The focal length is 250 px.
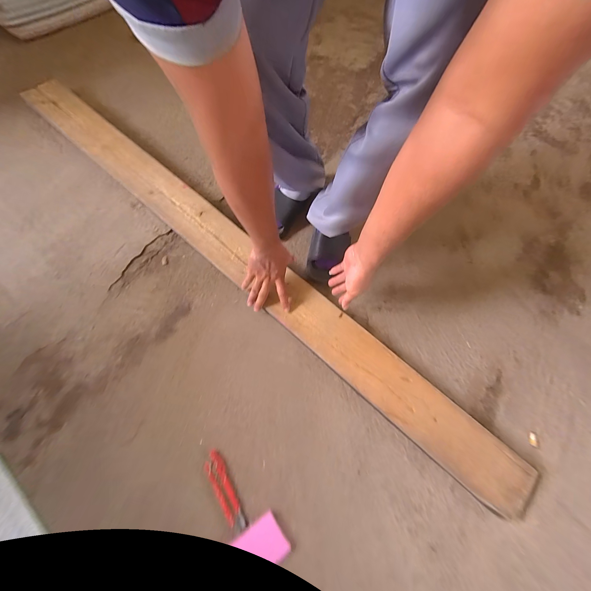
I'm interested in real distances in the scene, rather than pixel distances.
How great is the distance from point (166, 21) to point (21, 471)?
2.556 feet

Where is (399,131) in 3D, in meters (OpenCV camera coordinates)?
(0.176, -0.278, 0.423)

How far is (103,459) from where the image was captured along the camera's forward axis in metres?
0.510

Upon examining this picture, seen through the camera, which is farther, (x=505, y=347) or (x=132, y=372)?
(x=505, y=347)

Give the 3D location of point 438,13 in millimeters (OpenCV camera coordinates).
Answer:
(178, -350, 309)

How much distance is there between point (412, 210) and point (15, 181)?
113.6 centimetres

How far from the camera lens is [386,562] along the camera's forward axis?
486 mm

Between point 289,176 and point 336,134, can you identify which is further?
point 336,134

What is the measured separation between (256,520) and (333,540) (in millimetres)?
159

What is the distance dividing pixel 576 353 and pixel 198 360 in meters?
0.967

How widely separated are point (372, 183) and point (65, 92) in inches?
43.06

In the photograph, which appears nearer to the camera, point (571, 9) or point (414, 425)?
point (571, 9)

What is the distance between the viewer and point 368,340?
619 mm

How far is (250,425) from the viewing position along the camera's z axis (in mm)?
562

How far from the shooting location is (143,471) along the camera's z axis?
0.504 m

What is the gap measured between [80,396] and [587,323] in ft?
4.169

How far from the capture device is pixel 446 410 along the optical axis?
1.873 ft

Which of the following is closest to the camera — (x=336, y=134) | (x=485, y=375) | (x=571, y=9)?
(x=571, y=9)

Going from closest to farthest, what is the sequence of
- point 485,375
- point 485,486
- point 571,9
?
point 571,9 < point 485,486 < point 485,375

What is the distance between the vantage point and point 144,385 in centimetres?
57.2

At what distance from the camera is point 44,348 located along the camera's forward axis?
0.573 meters

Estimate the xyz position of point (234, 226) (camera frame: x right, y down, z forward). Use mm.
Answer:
(-172, -195, 705)

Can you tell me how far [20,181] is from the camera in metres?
0.769
